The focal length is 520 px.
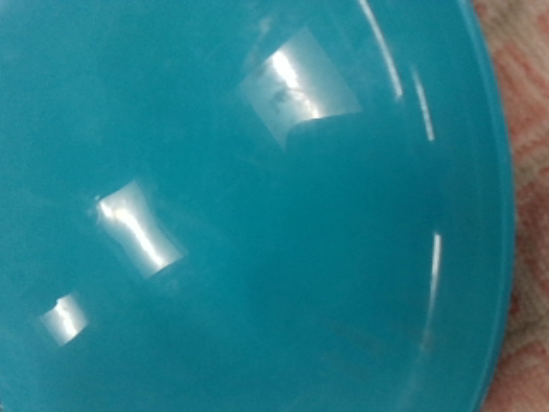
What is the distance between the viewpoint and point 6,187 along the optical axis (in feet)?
0.42

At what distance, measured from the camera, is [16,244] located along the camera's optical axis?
0.426ft

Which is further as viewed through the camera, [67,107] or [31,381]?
[31,381]

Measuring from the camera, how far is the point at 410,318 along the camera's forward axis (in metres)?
0.09

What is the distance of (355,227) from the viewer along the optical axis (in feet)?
0.30

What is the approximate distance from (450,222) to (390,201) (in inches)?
0.43

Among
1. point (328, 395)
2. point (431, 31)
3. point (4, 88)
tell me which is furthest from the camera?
point (4, 88)

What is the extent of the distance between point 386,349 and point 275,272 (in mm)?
25

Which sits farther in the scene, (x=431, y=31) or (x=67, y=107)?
(x=67, y=107)

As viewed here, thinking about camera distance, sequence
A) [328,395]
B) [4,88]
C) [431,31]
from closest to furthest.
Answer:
[431,31] < [328,395] < [4,88]

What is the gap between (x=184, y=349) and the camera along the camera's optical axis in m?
0.11

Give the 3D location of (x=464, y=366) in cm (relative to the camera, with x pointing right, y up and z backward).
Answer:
(2.9, -2.6, -8.4)

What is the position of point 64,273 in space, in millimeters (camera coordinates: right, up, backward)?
(-52, -16, -125)

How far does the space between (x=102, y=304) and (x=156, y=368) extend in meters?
0.02

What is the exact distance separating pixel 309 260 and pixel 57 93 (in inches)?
2.66

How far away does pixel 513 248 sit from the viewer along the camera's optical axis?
0.255 feet

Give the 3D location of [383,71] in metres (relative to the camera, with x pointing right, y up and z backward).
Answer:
(0.016, 0.022, -0.086)

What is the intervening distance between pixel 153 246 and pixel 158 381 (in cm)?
3.1

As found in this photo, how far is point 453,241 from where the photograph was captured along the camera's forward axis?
0.08m

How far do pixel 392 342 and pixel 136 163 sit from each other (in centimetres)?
6.2

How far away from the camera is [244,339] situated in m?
0.11

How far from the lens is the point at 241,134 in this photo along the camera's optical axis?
0.10 m

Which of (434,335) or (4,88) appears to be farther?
(4,88)
